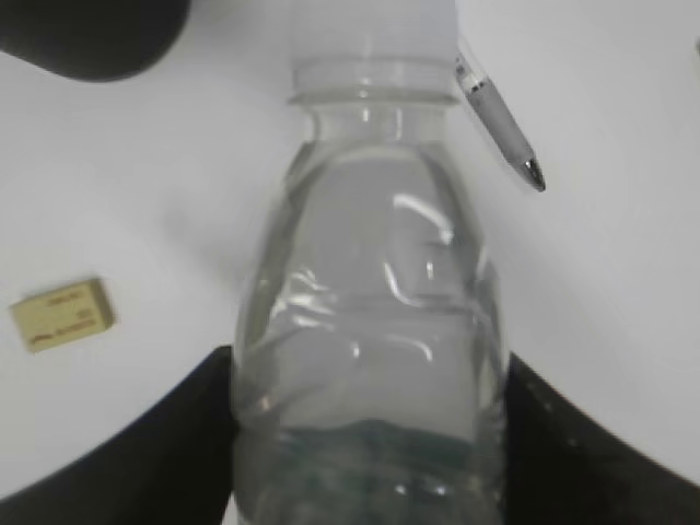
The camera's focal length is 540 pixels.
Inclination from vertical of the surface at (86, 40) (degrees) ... 1 degree
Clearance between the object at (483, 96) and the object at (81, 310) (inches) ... 6.7 inches
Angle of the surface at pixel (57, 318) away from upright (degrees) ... 89 degrees
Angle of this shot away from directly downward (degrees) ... 13 degrees
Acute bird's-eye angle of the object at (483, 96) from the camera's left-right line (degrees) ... 55 degrees
